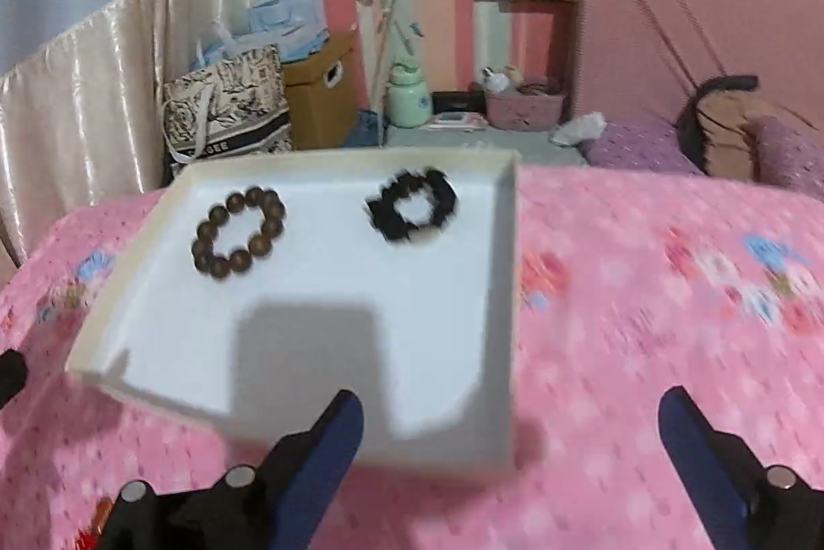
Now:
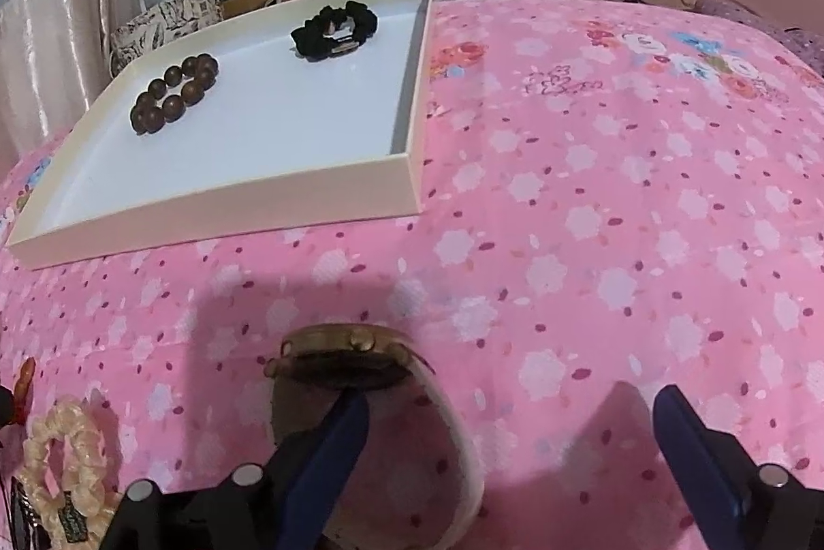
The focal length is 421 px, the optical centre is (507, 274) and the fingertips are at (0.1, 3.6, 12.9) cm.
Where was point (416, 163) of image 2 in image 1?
[506, 442]
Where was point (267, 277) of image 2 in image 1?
[370, 518]
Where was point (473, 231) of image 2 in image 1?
[552, 511]
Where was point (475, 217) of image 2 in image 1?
[555, 498]
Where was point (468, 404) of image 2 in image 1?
out of view
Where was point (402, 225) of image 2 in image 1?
[492, 495]
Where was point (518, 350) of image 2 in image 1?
out of view
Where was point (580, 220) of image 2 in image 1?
[638, 505]
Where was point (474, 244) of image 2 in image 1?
[553, 523]
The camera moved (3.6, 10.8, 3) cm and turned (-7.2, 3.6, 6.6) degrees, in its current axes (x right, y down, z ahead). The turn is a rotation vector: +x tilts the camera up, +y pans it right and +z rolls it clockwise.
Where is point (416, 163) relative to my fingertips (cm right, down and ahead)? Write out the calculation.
Match in image 1: (506, 442)
Lens distortion: too large to triangulate
Estimated depth ~ 16.6 cm
Right of the camera ~ -3.8 cm
Down from the camera ~ -4.6 cm
From the fingertips = (right, down, depth) - fingertips = (-3.8, -4.6, 16.6) - (0.1, 3.6, 12.9) = (-3.9, -8.2, 3.7) cm
Between the fingers? no
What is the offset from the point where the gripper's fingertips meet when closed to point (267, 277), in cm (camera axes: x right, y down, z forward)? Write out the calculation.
Match in image 1: (370, 518)
Lens distortion: too large to triangulate
Estimated depth ~ 15.8 cm
Right of the camera ~ -10.2 cm
Down from the camera ~ 0.1 cm
From the fingertips = (right, down, depth) - fingertips = (-10.2, 0.1, 15.8) - (0.1, 3.6, 12.9) = (-10.3, -3.5, 2.9) cm
Between the fingers? no
